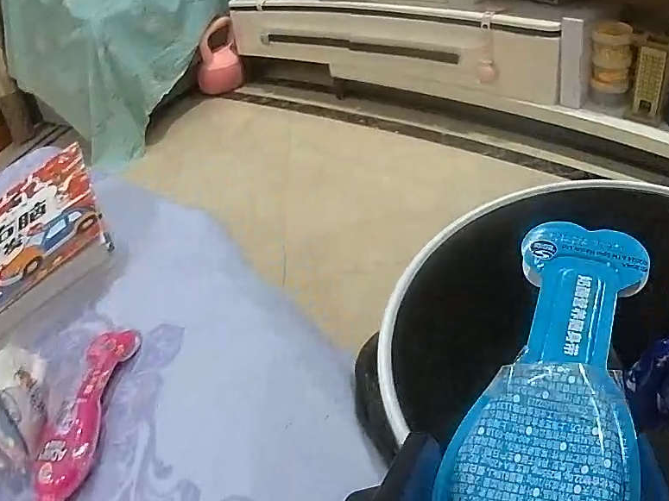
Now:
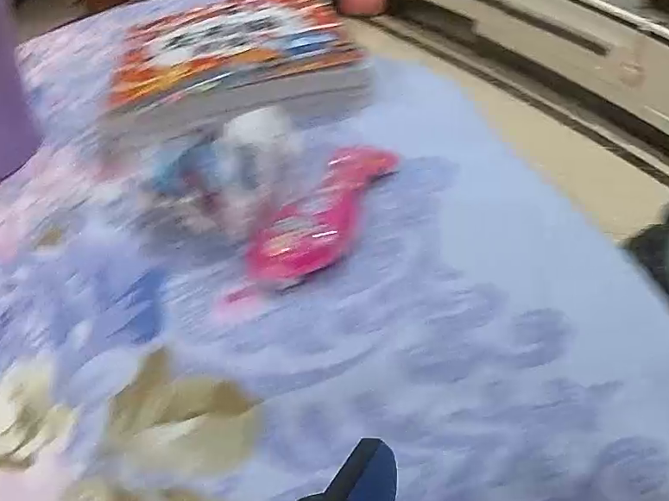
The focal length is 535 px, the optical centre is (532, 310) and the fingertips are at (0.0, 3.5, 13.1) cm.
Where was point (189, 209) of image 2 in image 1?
out of view
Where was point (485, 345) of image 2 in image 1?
out of view
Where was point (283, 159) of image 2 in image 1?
[35, 385]
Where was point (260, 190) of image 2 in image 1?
[21, 425]
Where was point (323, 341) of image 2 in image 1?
out of view
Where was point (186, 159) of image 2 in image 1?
out of view
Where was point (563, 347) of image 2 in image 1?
out of view
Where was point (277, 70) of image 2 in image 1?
[35, 274]
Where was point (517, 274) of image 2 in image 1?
[216, 457]
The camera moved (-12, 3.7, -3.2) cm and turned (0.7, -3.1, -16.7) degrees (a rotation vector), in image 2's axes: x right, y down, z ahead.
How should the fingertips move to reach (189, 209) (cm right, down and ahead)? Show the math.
In image 1: out of view, so can't triangulate
Estimated depth: about 19.4 cm
Right of the camera: about -14.8 cm
Down from the camera: about -4.4 cm
Offset = (right, down, depth) - fingertips = (-14.8, -4.4, 19.4) - (0.0, 3.5, 13.1) = (-14.8, -7.9, 6.3) cm
If I closed now, would that point be between the fingertips? no
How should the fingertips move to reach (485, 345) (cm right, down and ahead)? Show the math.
In image 1: out of view, so can't triangulate
Estimated depth: about 19.1 cm
Right of the camera = (x - centre x) * depth / focal length = (485 - 532) * 19.1 / 535 = -1.7 cm
Down from the camera = (y - centre y) * depth / focal length = (345 - 310) * 19.1 / 535 = 1.2 cm
Offset = (right, down, depth) - fingertips = (-1.7, 1.2, 19.1) - (0.0, 3.5, 13.1) = (-1.7, -2.3, 6.0) cm
If I closed now, would that point be between the fingertips? no
